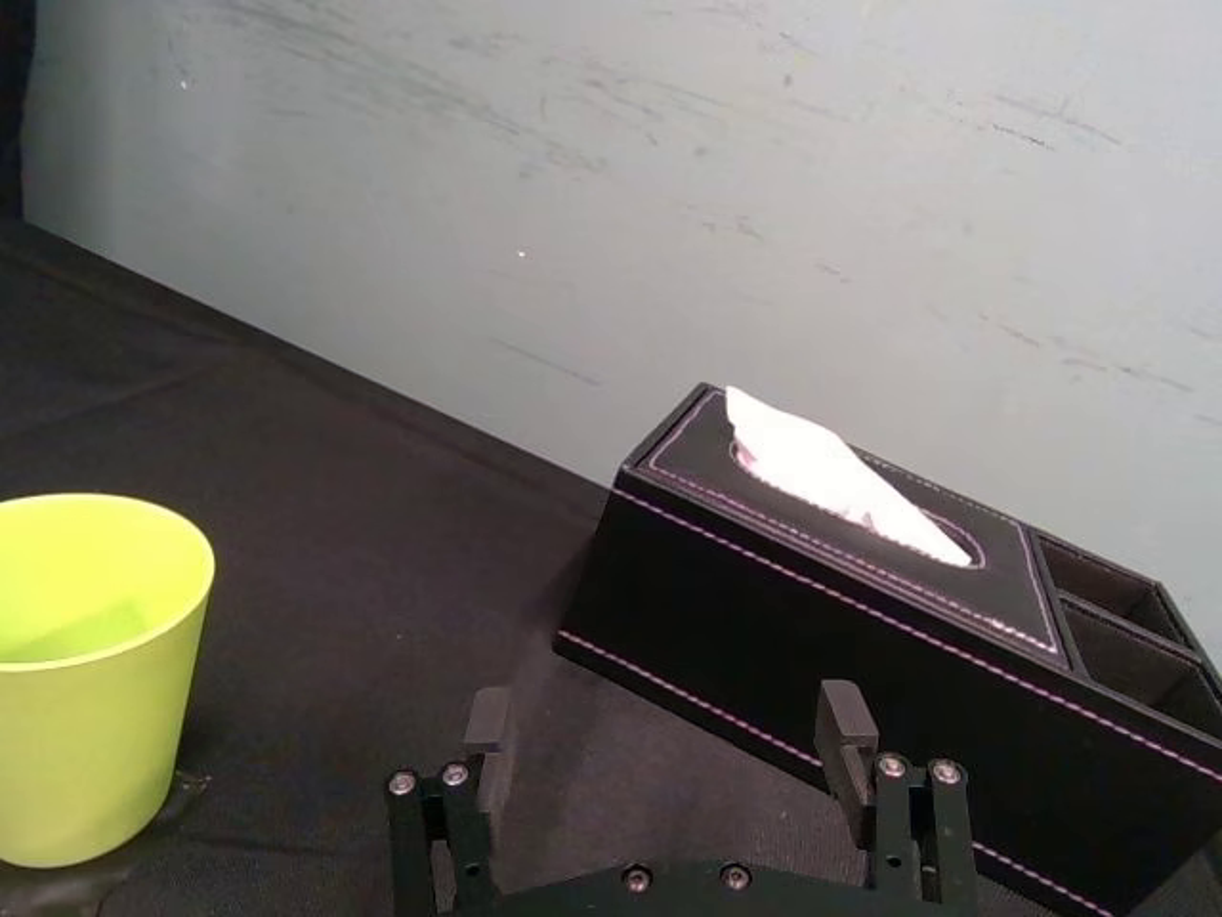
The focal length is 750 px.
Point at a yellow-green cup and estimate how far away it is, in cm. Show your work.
Position in the image: (104, 574)
Edge pixels: (106, 495), (106, 851)
Size in pixels = 851 − 495 = 356 px
True size ≈ 9.5 cm
Depth = focal length × true size / size in pixels = 750 × 9.5 / 356 = 20.0 cm
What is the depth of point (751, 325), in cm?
64.7
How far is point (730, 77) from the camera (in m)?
0.585
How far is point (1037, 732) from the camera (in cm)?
26.1
